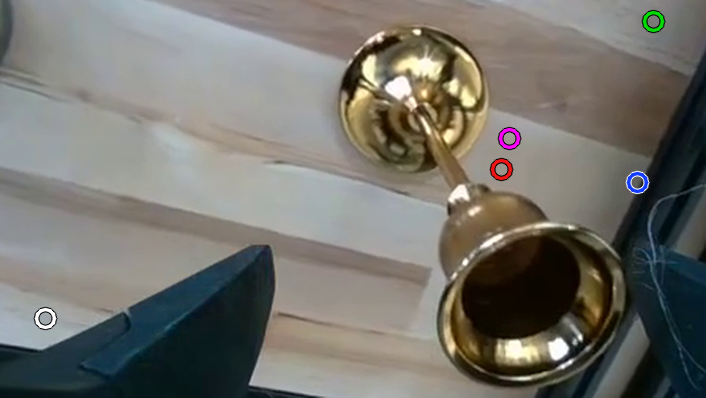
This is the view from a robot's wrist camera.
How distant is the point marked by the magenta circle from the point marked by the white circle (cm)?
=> 24.0 cm
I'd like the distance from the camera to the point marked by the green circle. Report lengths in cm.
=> 20.8 cm
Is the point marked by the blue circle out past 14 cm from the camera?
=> Yep
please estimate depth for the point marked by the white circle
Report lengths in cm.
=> 26.8 cm
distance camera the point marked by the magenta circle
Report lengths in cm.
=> 23.0 cm
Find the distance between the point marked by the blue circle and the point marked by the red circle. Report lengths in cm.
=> 7.0 cm
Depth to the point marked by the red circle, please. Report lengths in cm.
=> 23.7 cm
